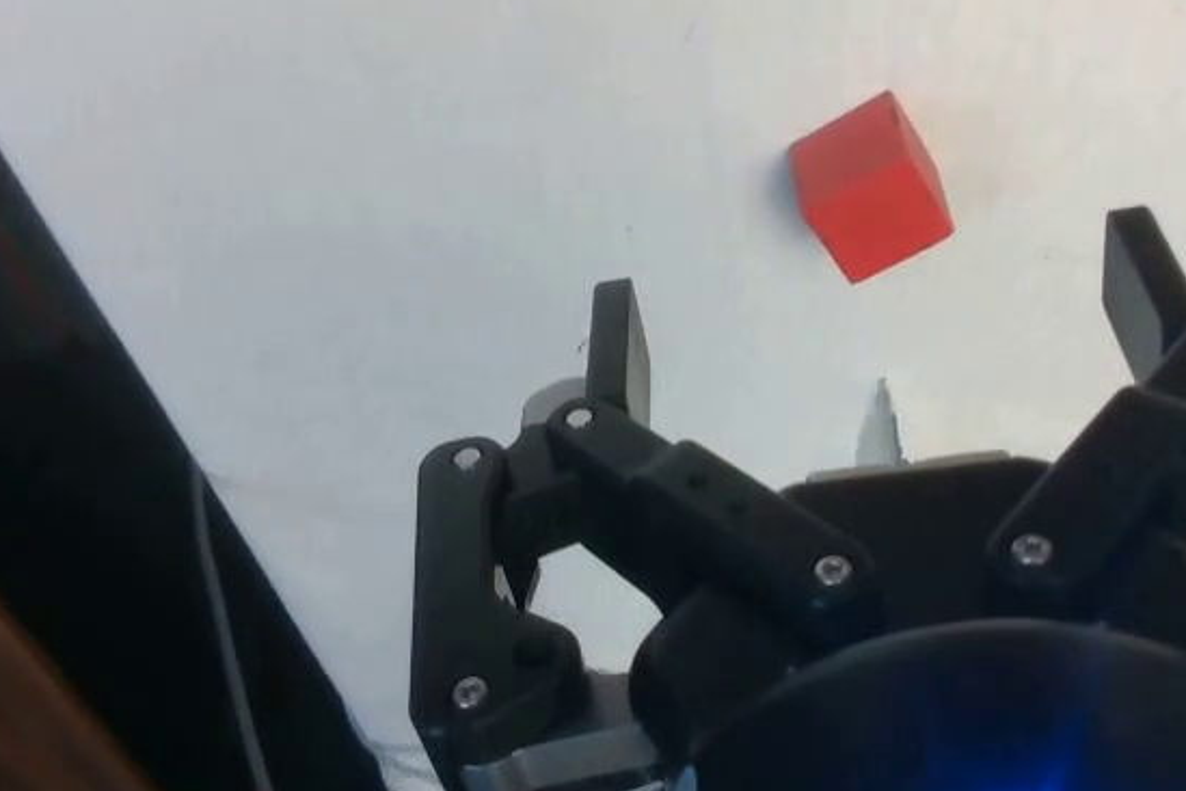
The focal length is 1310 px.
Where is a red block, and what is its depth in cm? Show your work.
Location: (869, 184)
Endpoints: (832, 122), (905, 257)
Size in the image = sqrt((905 - 832)**2 + (257 - 122)**2) = 153 px
Physical size ~ 6.6 cm
Distance from the camera = focal length * physical size / size in the image = 1310 * 6.6 / 153 = 56.5 cm
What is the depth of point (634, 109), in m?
0.562
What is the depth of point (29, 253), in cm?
141.6
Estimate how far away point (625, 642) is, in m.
0.850
